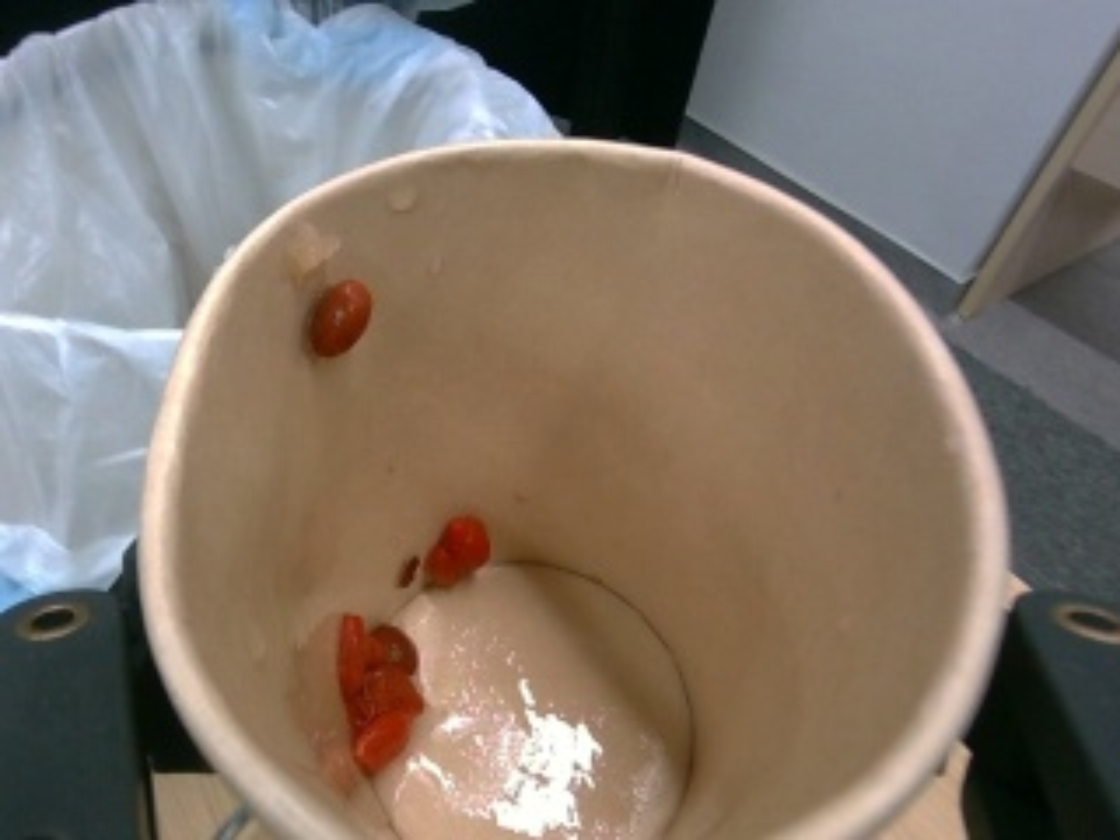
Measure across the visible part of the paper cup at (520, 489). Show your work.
Physical span ≈ 7.8 cm
Edge pixels: (145, 489), (999, 489)
Apparent span = 999 - 145 = 854 px
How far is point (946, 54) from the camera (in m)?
1.255
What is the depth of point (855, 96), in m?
1.419
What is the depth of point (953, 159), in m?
1.319
